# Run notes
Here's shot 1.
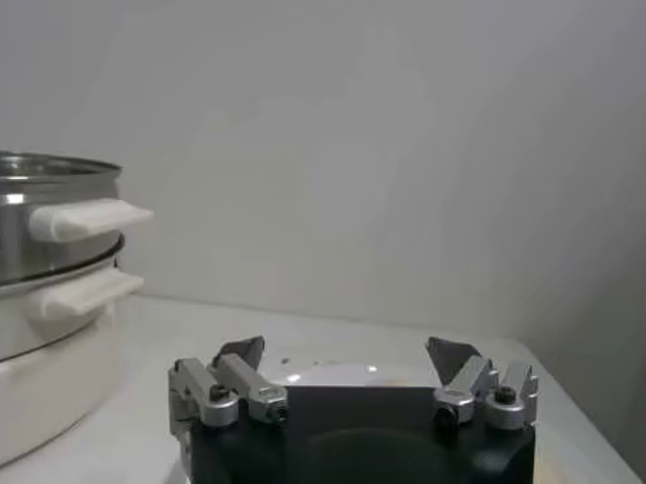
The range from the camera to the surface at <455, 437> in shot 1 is 13.8 centimetres.
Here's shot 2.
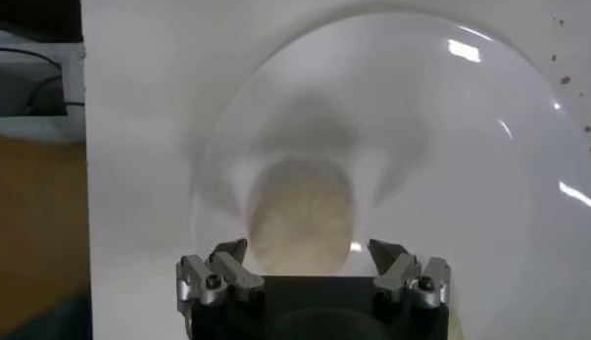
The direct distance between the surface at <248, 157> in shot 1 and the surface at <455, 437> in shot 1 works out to 54.1 centimetres.
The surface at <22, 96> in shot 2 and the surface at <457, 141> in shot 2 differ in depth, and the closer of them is the surface at <457, 141> in shot 2.
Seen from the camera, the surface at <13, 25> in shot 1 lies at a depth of 62.8 centimetres.
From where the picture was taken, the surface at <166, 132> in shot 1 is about 63.1 centimetres away.
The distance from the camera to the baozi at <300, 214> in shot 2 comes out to 25.6 centimetres.
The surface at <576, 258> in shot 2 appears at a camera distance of 27.6 centimetres.
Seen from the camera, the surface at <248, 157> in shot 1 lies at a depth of 62.3 centimetres.
